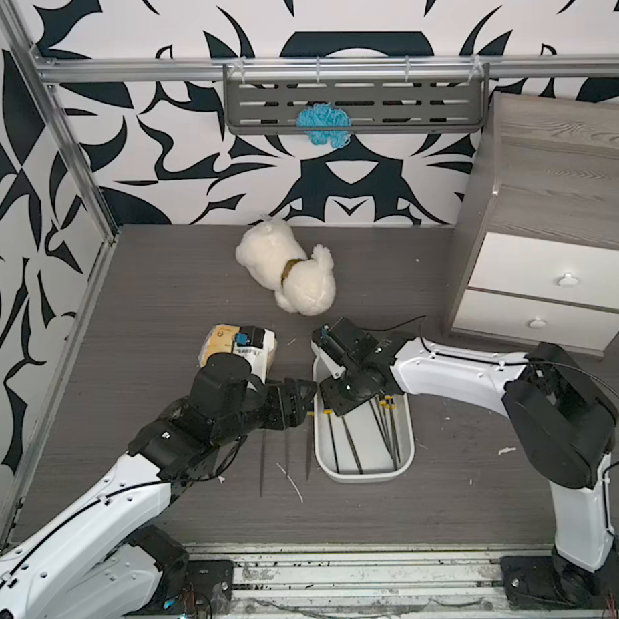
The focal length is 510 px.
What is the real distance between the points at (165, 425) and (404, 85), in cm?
73.2
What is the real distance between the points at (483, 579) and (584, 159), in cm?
72.1
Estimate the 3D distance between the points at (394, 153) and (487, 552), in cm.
78.3
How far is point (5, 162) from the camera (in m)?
0.889
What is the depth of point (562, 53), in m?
0.949
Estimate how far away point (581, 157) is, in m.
0.913
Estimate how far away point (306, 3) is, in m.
0.873
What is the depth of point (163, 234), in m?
1.242
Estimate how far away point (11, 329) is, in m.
0.906
